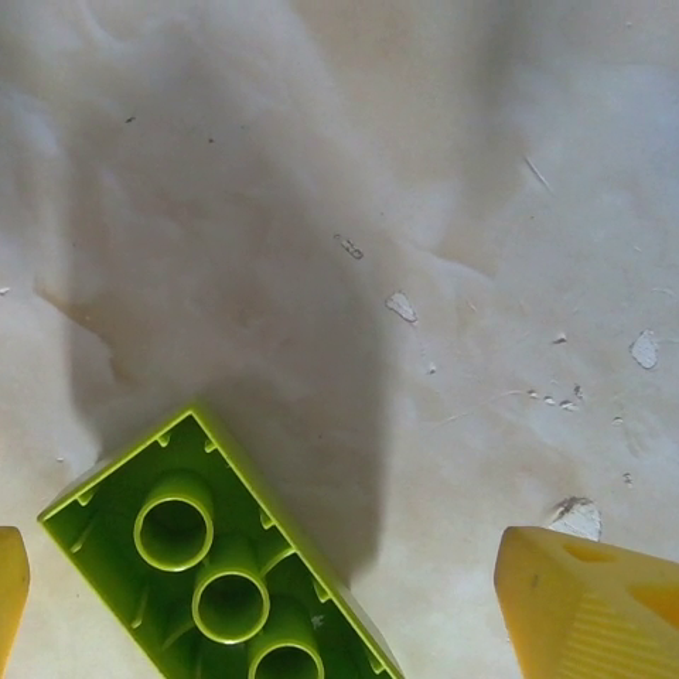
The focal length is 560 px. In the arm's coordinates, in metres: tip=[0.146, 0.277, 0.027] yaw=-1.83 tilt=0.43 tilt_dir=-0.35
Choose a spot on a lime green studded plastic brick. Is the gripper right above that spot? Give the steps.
Lime green studded plastic brick: at (177, 534)
Going straight down, the gripper lands at: (263, 547)
Gap right in the image ≈ -0.015 m
Gap up in the image ≈ 0.001 m
Image right, in the arm's axes = (cos(yaw), sin(yaw)) = (cos(-1.83), sin(-1.83)) = (-0.256, -0.967)
Image up, in the arm's axes = (-sin(yaw), cos(yaw)) = (0.967, -0.256)
Move = gap right × image right + gap up × image up = -0.015 × (-0.256, -0.967) + 0.001 × (0.967, -0.256) = (0.005, 0.014) m
New position = tip + move = (0.146, 0.277) + (0.005, 0.014) = (0.151, 0.291) m
Length of the move = √(0.005² + 0.014²) = 0.015 m
Lined up (within 0.02 m)? 0.015 < 0.02, so yes
